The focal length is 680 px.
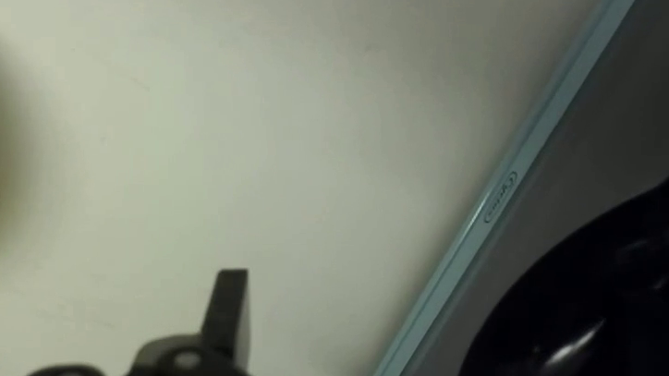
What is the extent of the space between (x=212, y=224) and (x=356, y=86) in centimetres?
10.4

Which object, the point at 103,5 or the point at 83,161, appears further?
the point at 83,161

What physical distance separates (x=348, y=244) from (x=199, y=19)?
0.14m

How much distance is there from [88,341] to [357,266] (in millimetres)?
160

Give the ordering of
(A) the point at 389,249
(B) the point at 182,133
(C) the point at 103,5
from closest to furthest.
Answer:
(C) the point at 103,5 → (B) the point at 182,133 → (A) the point at 389,249

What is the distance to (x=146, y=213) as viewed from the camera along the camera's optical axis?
0.35m

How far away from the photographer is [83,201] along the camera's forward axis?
0.35m

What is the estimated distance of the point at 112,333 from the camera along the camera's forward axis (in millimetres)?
377

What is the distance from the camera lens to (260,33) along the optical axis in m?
0.32

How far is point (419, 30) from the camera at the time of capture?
322mm

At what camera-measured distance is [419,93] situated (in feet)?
1.09

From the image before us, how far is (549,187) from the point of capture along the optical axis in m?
0.29

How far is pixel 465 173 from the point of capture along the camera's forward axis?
0.35m

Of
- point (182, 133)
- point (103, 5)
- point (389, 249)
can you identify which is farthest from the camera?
point (389, 249)

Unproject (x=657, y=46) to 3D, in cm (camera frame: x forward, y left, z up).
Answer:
(25.8, -11.8, 5.2)

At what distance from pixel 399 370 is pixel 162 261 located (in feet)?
0.45

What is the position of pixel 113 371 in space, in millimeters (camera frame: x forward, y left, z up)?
(387, 130, -108)

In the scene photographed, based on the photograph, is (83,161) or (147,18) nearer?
(147,18)

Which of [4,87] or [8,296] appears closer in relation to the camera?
[4,87]

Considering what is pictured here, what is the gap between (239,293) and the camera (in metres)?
0.14

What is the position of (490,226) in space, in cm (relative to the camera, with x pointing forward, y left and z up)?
(30.8, -6.9, -1.8)

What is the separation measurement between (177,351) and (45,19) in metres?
0.25
